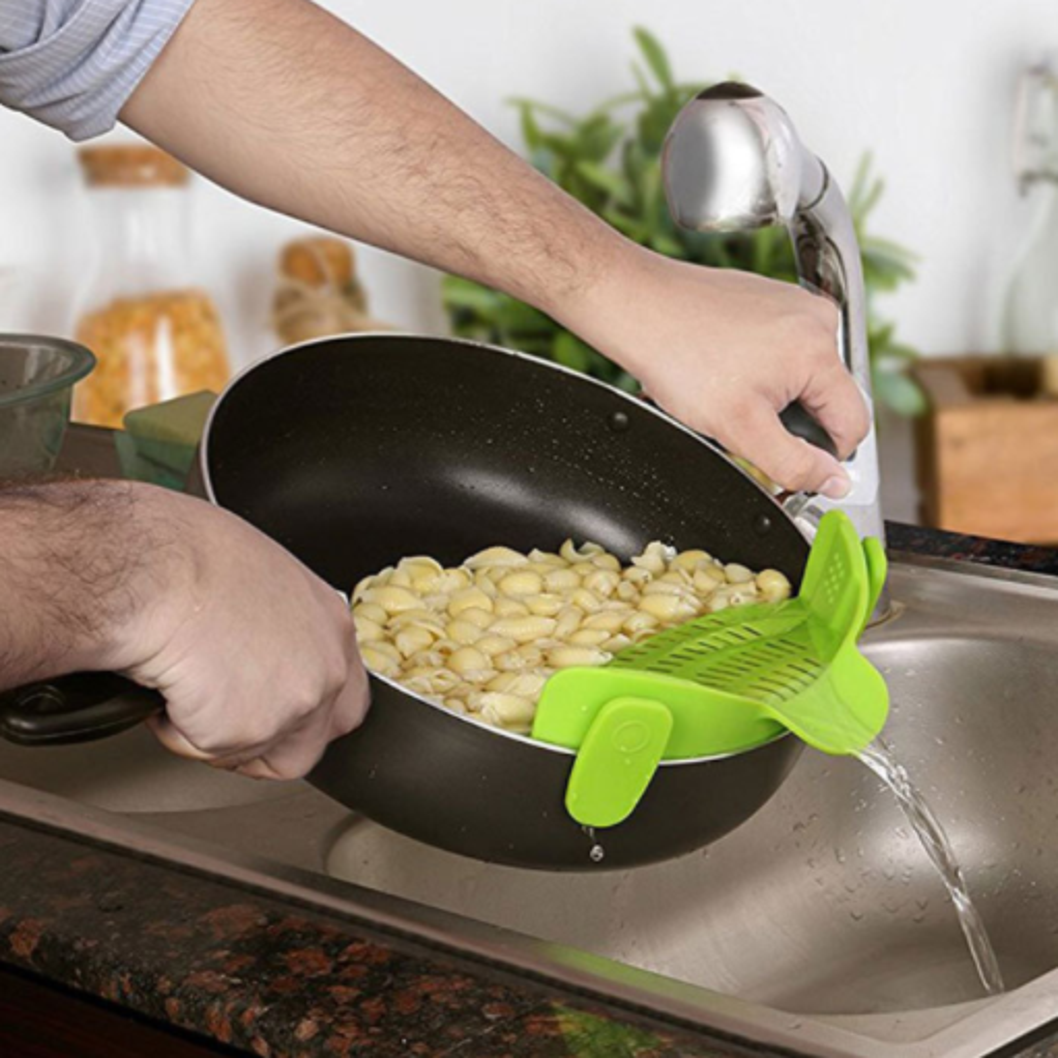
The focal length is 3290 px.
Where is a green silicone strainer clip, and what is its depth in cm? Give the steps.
Pixel: (727, 682)
Opposite edges: (574, 765), (880, 591)
Apparent size = sqrt((880 - 574)^2 + (765 - 591)^2) = 352 px
Physical size ≈ 14.2 cm
Distance = focal length * physical size / apparent size = 3290 * 14.2 / 352 = 132.7 cm
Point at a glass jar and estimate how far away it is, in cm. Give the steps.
Pixel: (143, 288)
Opposite edges: (135, 145), (148, 402)
Apparent size = sqrt((148 - 135)^2 + (402 - 145)^2) = 257 px
Physical size ≈ 21.4 cm
Distance = focal length * physical size / apparent size = 3290 * 21.4 / 257 = 274.0 cm
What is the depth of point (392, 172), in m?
1.58
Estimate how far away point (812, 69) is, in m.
3.32
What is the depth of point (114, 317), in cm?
271.7
